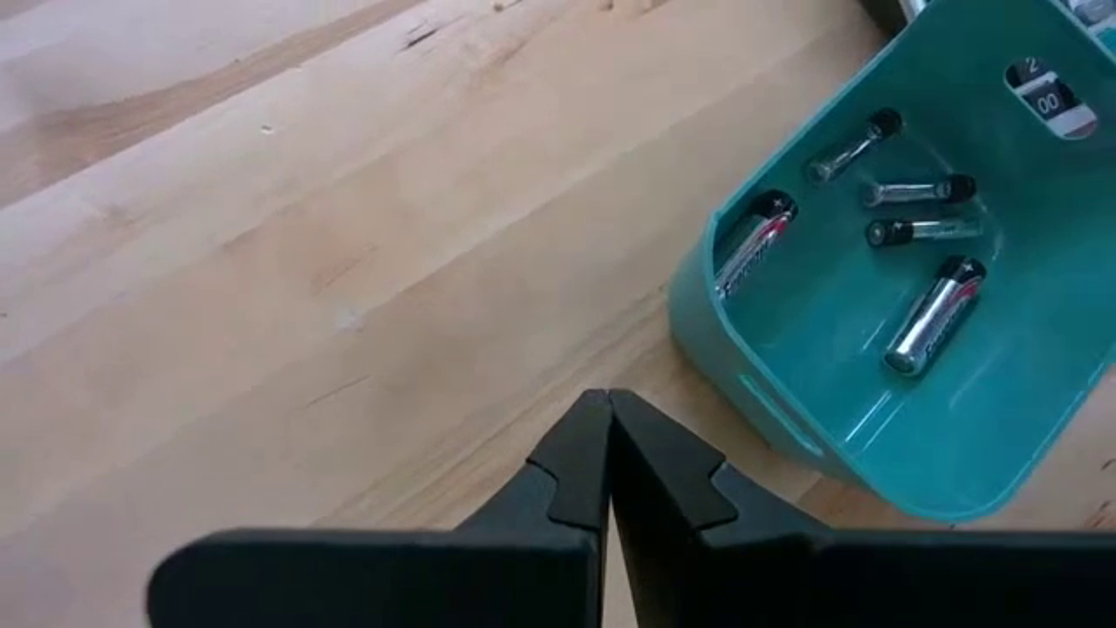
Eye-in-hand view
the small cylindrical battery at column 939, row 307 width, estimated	1.6 centimeters
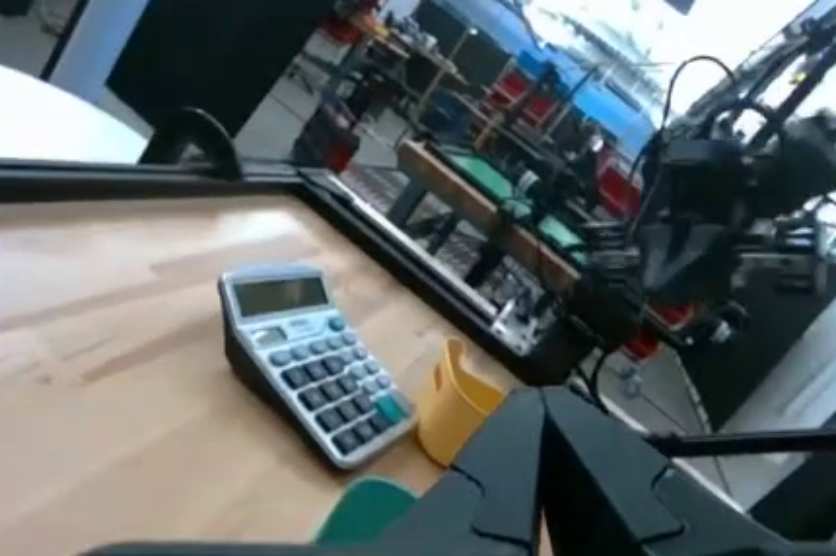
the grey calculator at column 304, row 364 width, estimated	14.9 centimeters
